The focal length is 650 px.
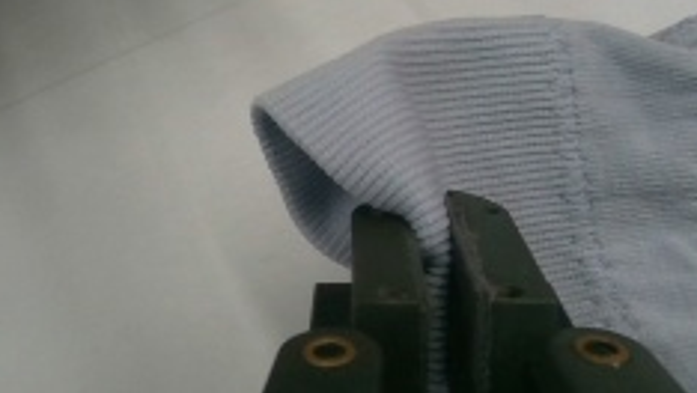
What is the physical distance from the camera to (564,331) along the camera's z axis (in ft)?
0.238

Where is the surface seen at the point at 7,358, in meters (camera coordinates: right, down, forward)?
(-0.089, 0.042, 0.169)

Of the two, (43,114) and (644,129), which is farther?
(43,114)

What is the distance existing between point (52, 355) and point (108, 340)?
1.5 cm

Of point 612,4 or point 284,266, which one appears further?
point 612,4

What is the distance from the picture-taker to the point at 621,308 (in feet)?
0.366

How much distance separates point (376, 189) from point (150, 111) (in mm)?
127

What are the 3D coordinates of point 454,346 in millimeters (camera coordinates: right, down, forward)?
(14, 20, 87)

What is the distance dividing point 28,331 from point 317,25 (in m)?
0.125

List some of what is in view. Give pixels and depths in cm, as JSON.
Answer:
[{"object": "ribbed hem", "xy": [481, 96], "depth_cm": 11.8}]

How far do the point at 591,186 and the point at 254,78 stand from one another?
0.119 m

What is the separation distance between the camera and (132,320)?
0.553 feet

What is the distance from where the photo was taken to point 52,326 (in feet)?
0.564

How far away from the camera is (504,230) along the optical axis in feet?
0.298

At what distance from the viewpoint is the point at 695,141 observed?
0.121 meters

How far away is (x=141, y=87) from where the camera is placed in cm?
21.2

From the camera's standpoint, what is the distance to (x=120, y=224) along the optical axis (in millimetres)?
185

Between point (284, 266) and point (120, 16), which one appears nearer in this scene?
point (284, 266)
